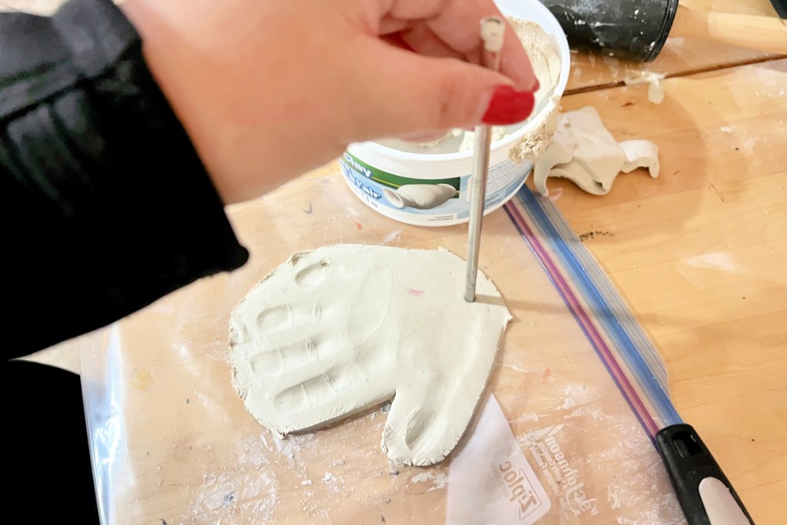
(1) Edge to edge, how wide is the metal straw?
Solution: 0.5 centimeters
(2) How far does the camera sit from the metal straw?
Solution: 33.8 centimeters
